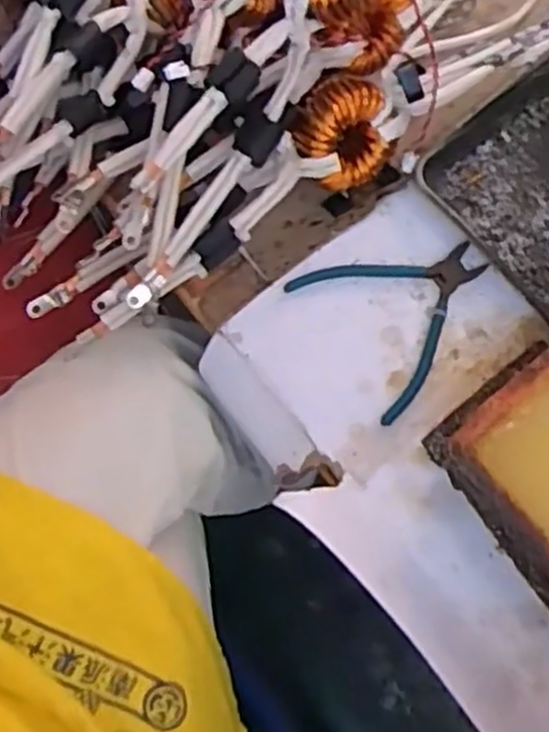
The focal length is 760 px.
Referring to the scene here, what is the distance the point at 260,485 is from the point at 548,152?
39.7 centimetres

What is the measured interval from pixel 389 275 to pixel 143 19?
258mm

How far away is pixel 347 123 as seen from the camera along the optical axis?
55.4 centimetres

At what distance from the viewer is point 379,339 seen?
0.563 meters

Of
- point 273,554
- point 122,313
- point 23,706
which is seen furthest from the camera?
point 273,554

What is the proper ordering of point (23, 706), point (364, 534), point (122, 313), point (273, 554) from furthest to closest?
point (273, 554) > point (122, 313) > point (364, 534) > point (23, 706)

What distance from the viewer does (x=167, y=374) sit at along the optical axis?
1.927 feet

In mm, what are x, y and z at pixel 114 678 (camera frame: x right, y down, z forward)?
(-106, 208, 510)

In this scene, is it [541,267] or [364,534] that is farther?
[541,267]

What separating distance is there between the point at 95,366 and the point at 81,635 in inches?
7.47

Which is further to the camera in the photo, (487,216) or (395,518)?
(487,216)

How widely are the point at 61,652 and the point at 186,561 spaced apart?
12.7cm

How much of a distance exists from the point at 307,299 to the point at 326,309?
0.054 feet

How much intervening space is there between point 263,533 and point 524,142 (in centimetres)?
85.3

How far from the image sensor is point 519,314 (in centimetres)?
56.1

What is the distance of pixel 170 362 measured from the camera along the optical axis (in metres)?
0.590

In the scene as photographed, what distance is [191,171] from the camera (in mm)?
553

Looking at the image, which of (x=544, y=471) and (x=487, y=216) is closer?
(x=544, y=471)

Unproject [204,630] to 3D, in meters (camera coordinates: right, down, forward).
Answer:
(-0.052, 0.197, 0.569)

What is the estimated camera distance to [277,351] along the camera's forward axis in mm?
562

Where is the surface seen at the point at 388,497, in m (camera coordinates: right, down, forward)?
(0.078, 0.090, 0.519)

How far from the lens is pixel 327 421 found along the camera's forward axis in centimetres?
54.2

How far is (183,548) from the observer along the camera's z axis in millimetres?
609
